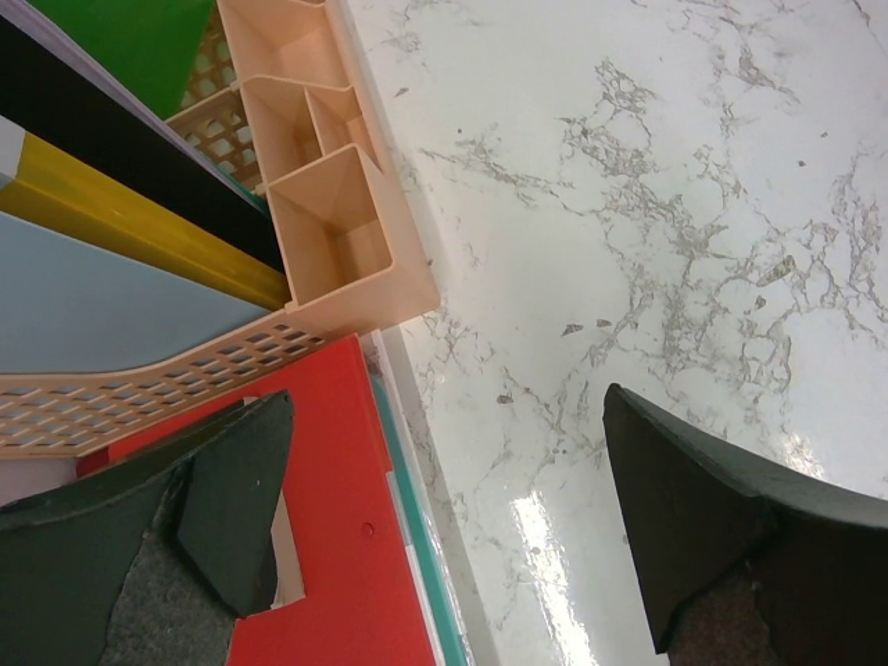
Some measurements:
Query: Would choosing the bare marble at pixel (645, 181) be an error if the request was for whichever of the bare marble at pixel (645, 181) and the red plastic folder at pixel (358, 613) is further right in the image?
Result: no
Query: Which side of the red plastic folder at pixel (358, 613) is the midpoint between the red plastic folder at pixel (358, 613) and the bare marble at pixel (645, 181), left or right?
Result: right
